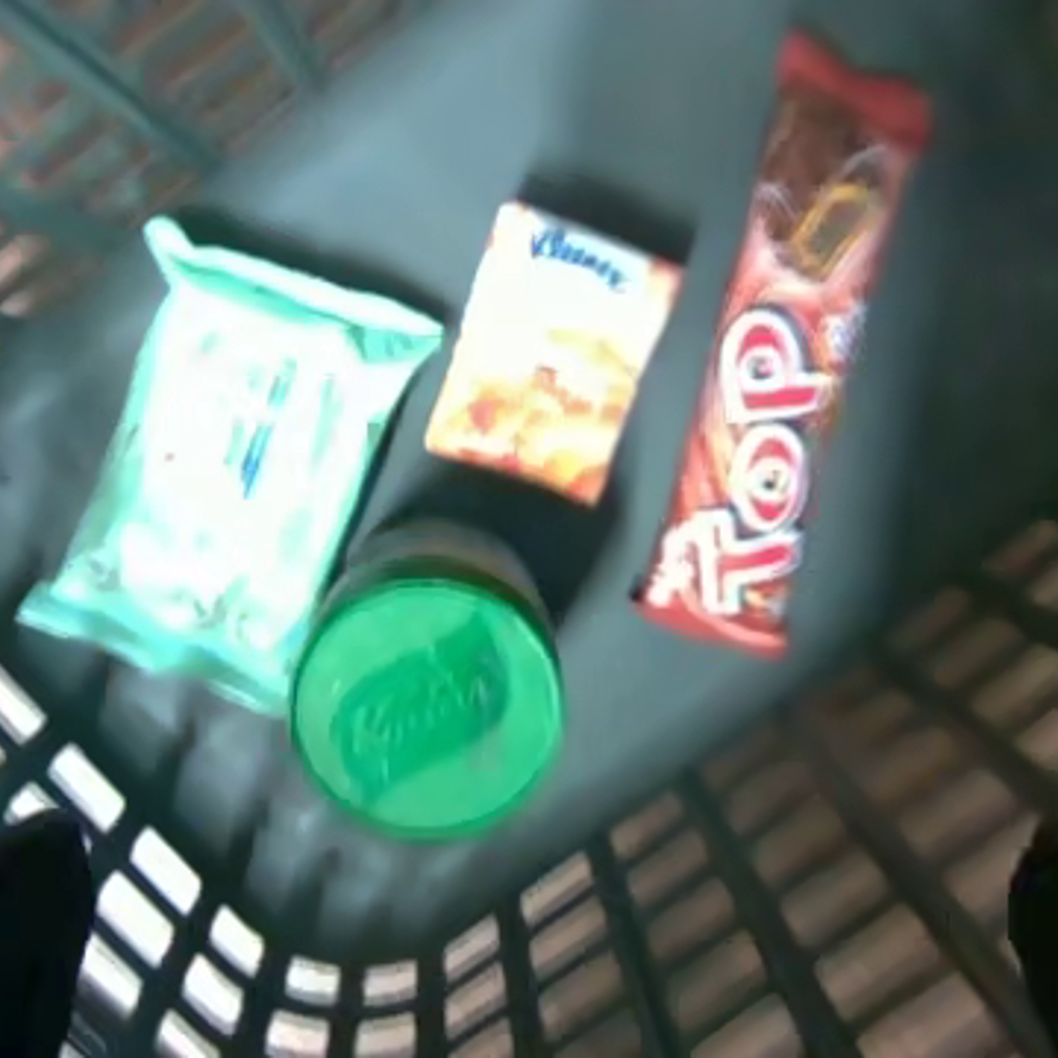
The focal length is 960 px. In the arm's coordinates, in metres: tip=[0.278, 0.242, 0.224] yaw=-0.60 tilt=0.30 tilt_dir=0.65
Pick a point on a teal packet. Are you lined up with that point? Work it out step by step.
Teal packet: at (280, 354)
Going straight down, the gripper lands at: (486, 576)
Error right in the image: about -0.054 m
Error up in the image: about 0.052 m
Image right, in the arm's axes = (cos(yaw), sin(yaw)) = (cos(-0.60), sin(-0.60)) = (0.825, -0.565)
Image up, in the arm's axes = (-sin(yaw), cos(yaw)) = (0.565, 0.825)
Move = error right * image right + error up * image up = -0.054 * (0.825, -0.565) + 0.052 * (0.565, 0.825) = (-0.015, 0.073) m
Goal = tip + move = (0.278, 0.242) + (-0.015, 0.073) = (0.263, 0.315) m
Length of the move = sqrt((-0.015)^2 + 0.073^2) = 0.075 m
Lined up (within 0.02 m)? 0.075 >= 0.02, so no
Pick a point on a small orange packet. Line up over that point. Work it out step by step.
Small orange packet: at (574, 295)
Going straight down, the gripper lands at: (486, 576)
Error right in the image: about 0.026 m
Error up in the image: about 0.069 m
Image right, in the arm's axes = (cos(yaw), sin(yaw)) = (cos(-0.60), sin(-0.60)) = (0.825, -0.565)
Image up, in the arm's axes = (-sin(yaw), cos(yaw)) = (0.565, 0.825)
Move = error right * image right + error up * image up = 0.026 * (0.825, -0.565) + 0.069 * (0.565, 0.825) = (0.060, 0.042) m
Goal = tip + move = (0.278, 0.242) + (0.060, 0.042) = (0.338, 0.284) m
Length of the move = sqrt(0.060^2 + 0.042^2) = 0.073 m
Lined up before moving (within 0.02 m)? 0.073 >= 0.02, so no
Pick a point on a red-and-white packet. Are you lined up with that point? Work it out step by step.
Red-and-white packet: at (847, 133)
Going straight down, the gripper lands at: (486, 576)
Error right in the image: about 0.109 m
Error up in the image: about 0.118 m
Image right, in the arm's axes = (cos(yaw), sin(yaw)) = (cos(-0.60), sin(-0.60)) = (0.825, -0.565)
Image up, in the arm's axes = (-sin(yaw), cos(yaw)) = (0.565, 0.825)
Move = error right * image right + error up * image up = 0.109 * (0.825, -0.565) + 0.118 * (0.565, 0.825) = (0.157, 0.036) m
Goal = tip + move = (0.278, 0.242) + (0.157, 0.036) = (0.435, 0.278) m
Length of the move = sqrt(0.157^2 + 0.036^2) = 0.161 m
Lined up (within 0.02 m)? 0.161 >= 0.02, so no
